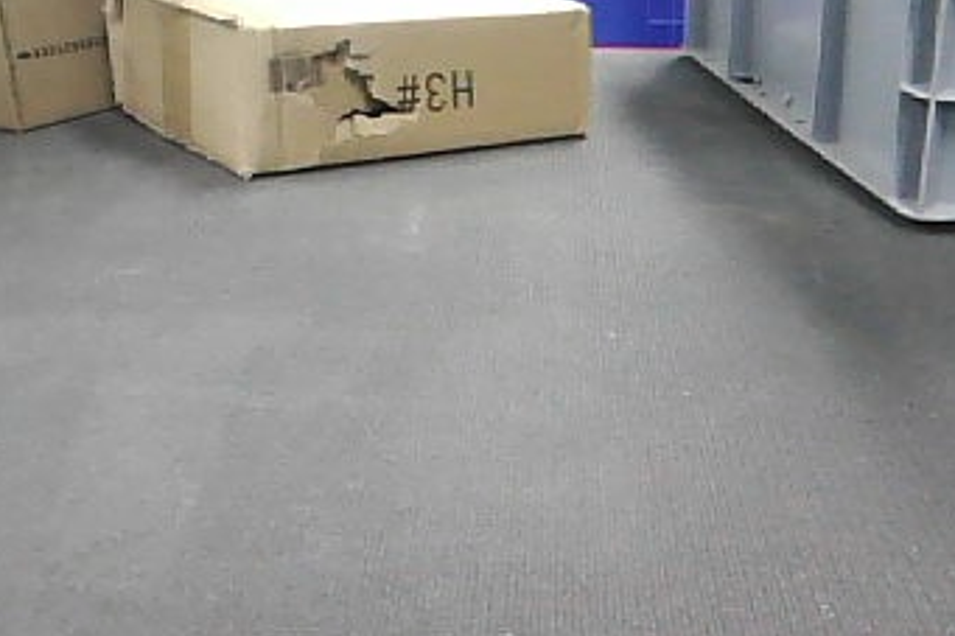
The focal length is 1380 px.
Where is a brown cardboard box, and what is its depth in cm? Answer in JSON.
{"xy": [259, 74], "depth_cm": 80.4}
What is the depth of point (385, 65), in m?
0.846
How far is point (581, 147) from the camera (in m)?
0.913
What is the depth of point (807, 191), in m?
0.814
